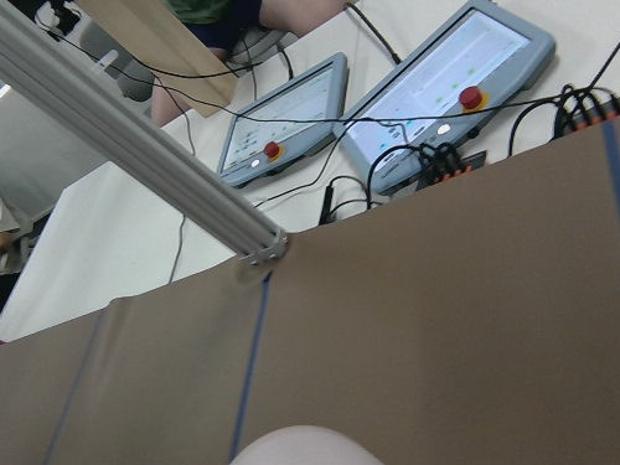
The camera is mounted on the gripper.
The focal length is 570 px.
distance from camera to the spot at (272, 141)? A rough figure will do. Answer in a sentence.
The spot at (272, 141) lies at roughly 41 inches from the camera.
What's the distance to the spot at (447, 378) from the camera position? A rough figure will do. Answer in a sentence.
Judging by eye, the spot at (447, 378) is 19 inches from the camera.
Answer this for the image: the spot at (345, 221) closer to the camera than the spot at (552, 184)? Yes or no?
No
